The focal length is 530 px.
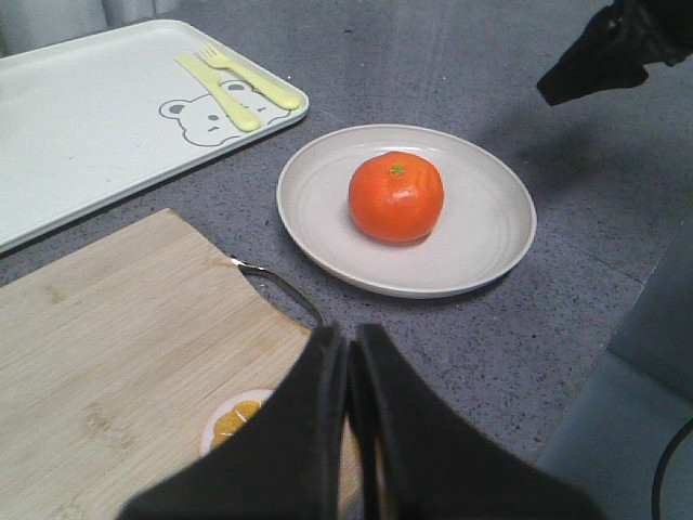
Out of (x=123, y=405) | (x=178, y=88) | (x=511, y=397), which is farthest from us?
(x=178, y=88)

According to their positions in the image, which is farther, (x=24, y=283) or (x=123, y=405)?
(x=24, y=283)

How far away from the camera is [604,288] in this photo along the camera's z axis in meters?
0.388

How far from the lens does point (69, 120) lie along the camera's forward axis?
0.490 meters

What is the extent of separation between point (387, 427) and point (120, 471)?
0.232 meters

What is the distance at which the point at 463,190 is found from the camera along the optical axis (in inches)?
18.09

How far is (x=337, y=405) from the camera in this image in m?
0.097

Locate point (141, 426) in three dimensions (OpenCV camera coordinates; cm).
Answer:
(-10.6, 9.8, 27.6)

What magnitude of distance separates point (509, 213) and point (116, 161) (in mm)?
328

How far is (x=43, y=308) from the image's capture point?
324 millimetres

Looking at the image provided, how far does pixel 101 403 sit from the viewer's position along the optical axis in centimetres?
28.3

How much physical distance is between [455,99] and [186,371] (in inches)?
16.36

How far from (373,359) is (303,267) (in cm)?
28.6

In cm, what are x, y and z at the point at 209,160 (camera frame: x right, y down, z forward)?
(-12.2, -6.6, 46.9)

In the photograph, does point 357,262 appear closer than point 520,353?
No

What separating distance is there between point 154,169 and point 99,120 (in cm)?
9.8

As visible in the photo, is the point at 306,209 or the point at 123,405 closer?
the point at 123,405

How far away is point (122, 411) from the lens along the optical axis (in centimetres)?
28.1

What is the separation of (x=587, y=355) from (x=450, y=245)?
0.400 feet

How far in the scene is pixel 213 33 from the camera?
0.661 m

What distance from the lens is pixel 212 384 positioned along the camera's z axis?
296 mm

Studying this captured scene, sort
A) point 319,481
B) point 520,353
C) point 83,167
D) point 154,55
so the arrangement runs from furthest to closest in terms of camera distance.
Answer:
point 154,55, point 83,167, point 520,353, point 319,481

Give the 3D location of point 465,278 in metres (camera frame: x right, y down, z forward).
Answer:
(0.084, 0.031, 0.381)
